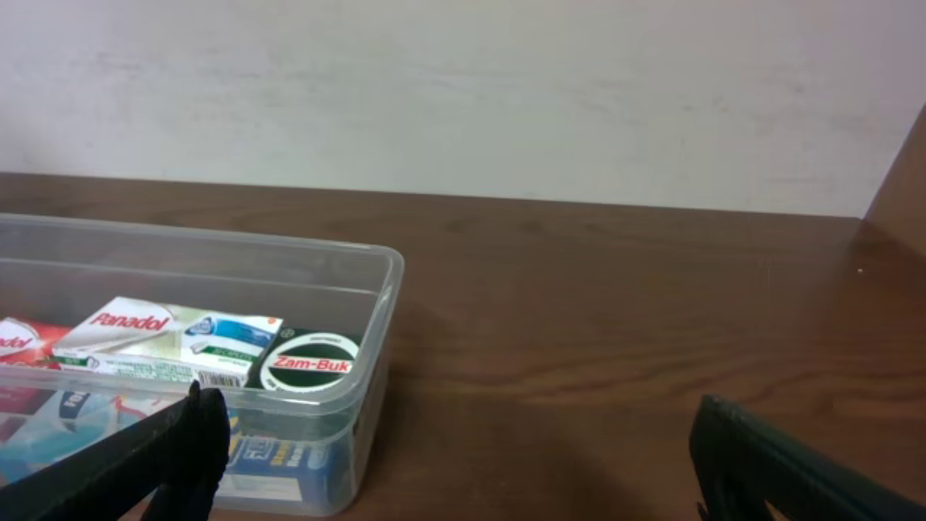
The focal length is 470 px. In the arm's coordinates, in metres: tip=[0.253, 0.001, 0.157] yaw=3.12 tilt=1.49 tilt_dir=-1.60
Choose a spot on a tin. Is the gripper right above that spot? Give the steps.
Tin: at (314, 366)
Going straight down, the gripper lands: below the image
Error right in the image ~ -0.082 m
Error up in the image ~ 0.138 m
Image right, in the arm's axes = (cos(yaw), sin(yaw)) = (cos(3.12), sin(3.12)) = (-1.000, 0.022)
Image up, in the arm's axes = (-sin(yaw), cos(yaw)) = (-0.022, -1.000)
Move = error right * image right + error up * image up = -0.082 * (-1.000, 0.022) + 0.138 * (-0.022, -1.000) = (0.079, -0.140) m
Target = tip + move = (0.253, 0.001) + (0.079, -0.140) = (0.332, -0.139) m
Distance to move = sqrt(0.079**2 + (-0.140)**2) = 0.161 m
Lined up (within 0.02 m)? 0.161 >= 0.02, so no
